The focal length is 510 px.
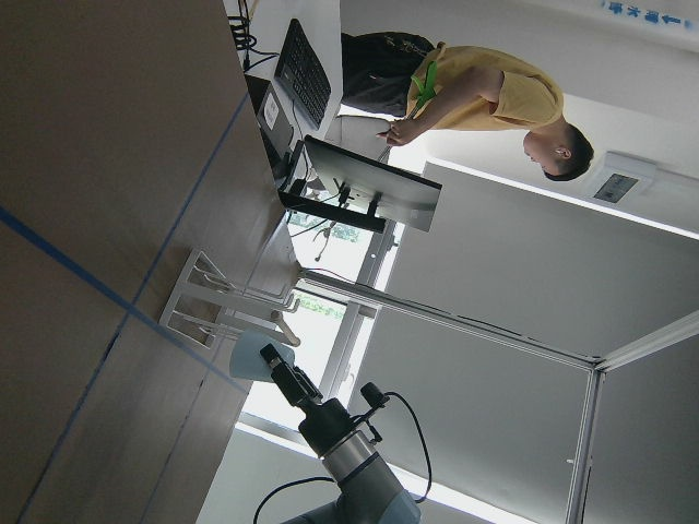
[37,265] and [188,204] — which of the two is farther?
[188,204]

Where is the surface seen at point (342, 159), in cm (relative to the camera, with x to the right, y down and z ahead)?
(-1.7, -23.3, 112.6)

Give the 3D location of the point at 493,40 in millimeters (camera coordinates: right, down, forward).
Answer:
(653, -1024, 2320)

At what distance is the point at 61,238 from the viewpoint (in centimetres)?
52.2

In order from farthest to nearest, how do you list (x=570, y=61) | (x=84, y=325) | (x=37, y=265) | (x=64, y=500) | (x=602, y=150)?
1. (x=602, y=150)
2. (x=570, y=61)
3. (x=64, y=500)
4. (x=84, y=325)
5. (x=37, y=265)

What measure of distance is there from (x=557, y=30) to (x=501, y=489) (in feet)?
7.19

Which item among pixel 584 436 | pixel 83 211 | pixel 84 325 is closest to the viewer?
pixel 83 211

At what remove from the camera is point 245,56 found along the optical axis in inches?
39.70

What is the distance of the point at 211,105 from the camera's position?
0.74 meters

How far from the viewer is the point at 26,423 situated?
21.77 inches

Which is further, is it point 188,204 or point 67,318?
point 188,204

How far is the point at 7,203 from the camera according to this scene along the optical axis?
0.44m

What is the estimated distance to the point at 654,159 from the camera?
2.43m

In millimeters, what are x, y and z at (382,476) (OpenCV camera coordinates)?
(46, 295, 708)

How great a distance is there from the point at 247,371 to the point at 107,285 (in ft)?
0.90

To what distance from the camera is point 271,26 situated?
1.09 metres

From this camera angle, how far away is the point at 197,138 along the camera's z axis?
725 mm

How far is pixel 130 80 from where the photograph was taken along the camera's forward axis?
21.69 inches

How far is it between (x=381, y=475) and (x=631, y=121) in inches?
85.41

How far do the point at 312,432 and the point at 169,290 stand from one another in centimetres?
30.8

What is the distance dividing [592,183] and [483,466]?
1550mm

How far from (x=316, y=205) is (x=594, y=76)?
1.61m

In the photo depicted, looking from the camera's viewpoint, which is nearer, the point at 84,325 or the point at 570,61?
the point at 84,325
